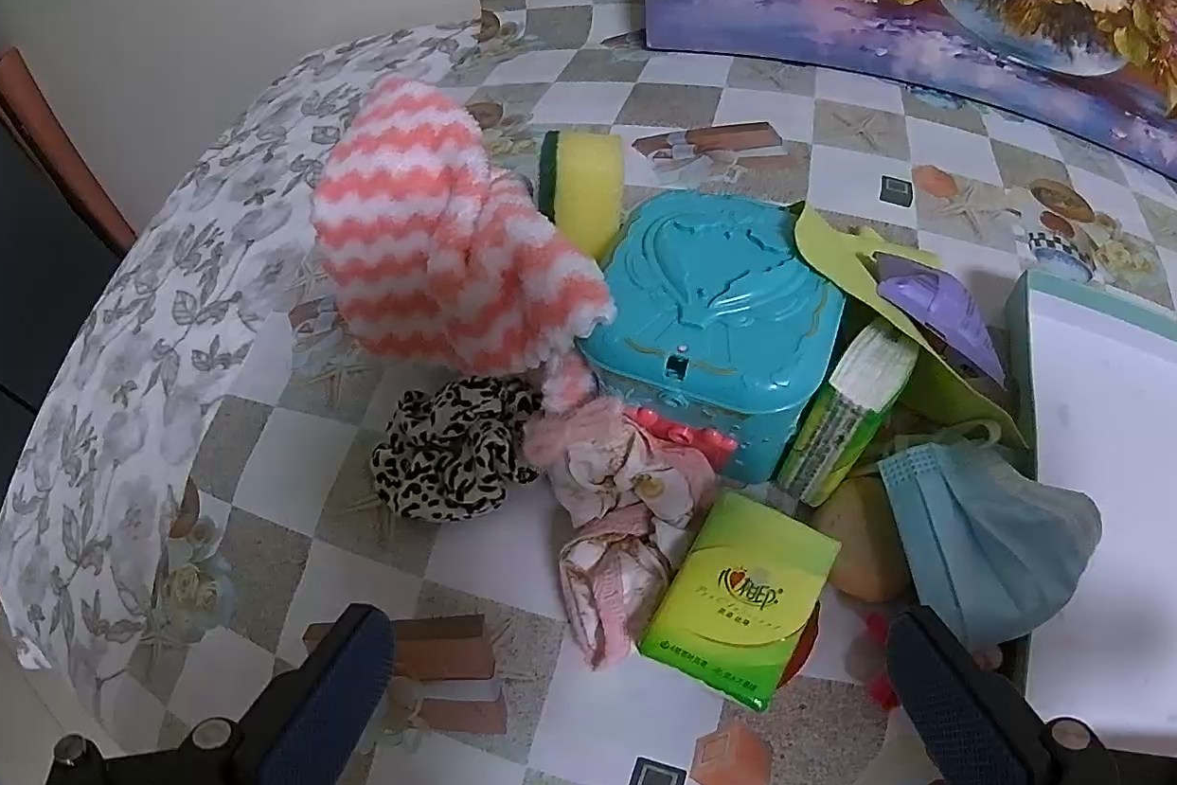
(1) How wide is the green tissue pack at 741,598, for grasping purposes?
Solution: 4.5 cm
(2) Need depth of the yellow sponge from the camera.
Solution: 18.3 cm
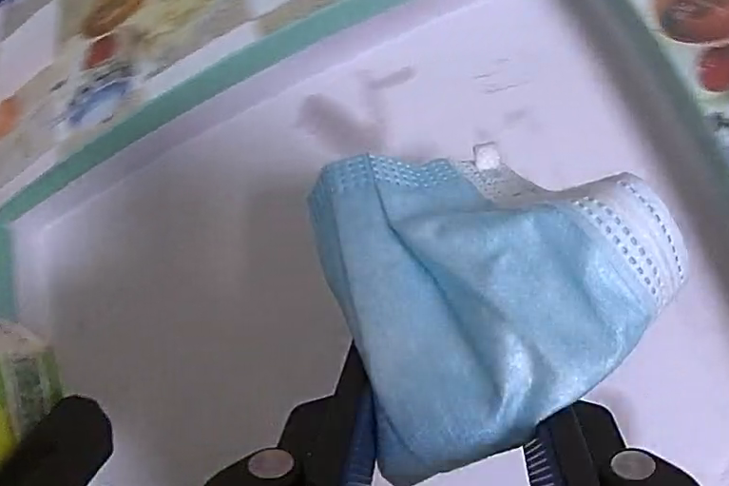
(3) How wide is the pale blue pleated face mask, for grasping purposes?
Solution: 6.6 cm
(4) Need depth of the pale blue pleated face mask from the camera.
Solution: 10.3 cm
